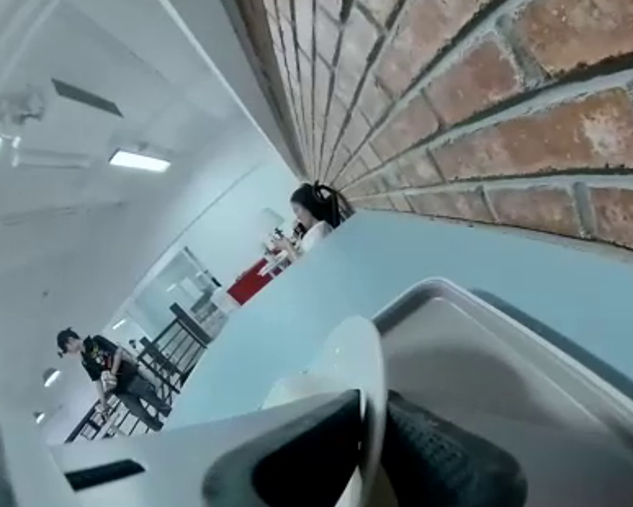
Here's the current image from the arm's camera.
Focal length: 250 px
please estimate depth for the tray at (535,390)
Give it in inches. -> Looks like 3.1 inches.
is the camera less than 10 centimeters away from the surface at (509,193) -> No
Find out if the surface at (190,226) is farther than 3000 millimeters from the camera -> Yes
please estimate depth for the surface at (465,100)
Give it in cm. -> 16.6 centimeters, roughly.
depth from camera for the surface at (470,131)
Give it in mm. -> That's 186 millimeters.
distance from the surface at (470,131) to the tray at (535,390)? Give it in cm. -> Looks like 21.4 centimeters.
